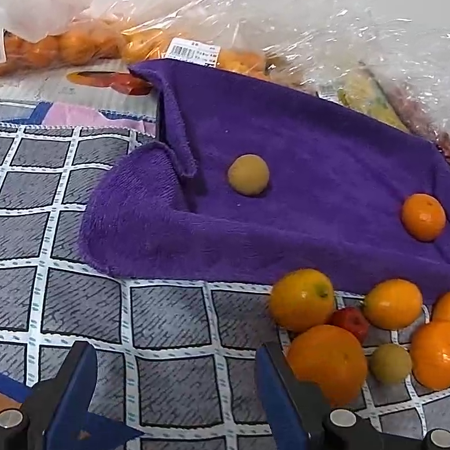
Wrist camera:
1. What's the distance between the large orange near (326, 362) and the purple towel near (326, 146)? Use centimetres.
24.4 centimeters
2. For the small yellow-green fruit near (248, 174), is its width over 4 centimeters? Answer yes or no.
no
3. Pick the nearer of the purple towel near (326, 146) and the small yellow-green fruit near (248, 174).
the small yellow-green fruit
